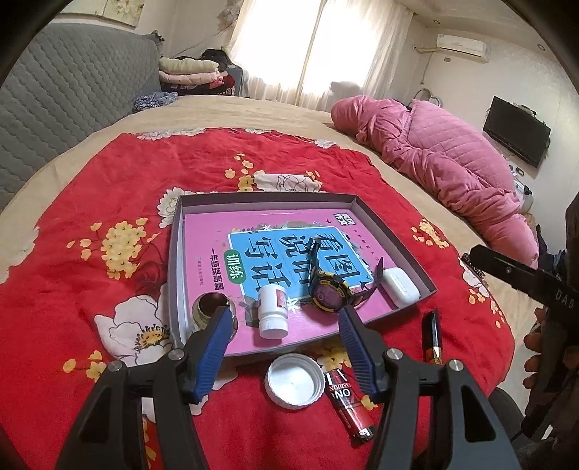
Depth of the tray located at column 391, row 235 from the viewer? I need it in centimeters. 31.9
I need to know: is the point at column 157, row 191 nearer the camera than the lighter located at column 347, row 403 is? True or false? false
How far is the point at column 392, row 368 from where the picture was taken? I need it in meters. 0.067
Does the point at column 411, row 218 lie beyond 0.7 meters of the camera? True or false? false
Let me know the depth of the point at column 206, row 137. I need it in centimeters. 50.2
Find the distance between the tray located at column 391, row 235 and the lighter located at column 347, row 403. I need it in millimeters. 253
